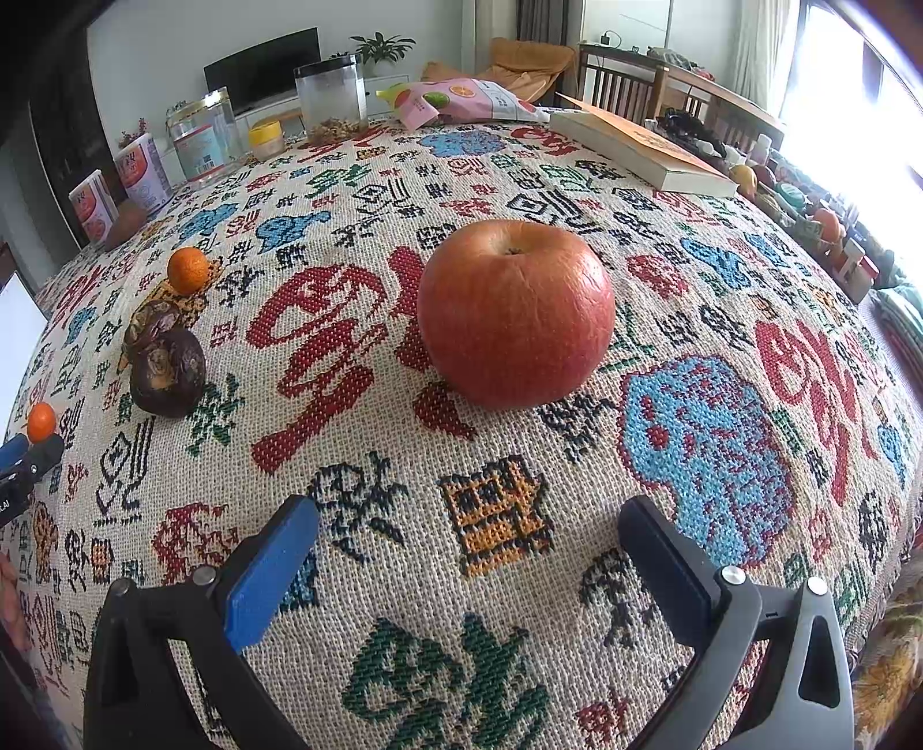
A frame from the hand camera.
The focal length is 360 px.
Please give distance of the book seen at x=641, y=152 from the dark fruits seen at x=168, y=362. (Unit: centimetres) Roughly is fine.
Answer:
roughly 39 centimeters
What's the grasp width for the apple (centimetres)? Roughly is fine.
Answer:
Roughly 6 centimeters.
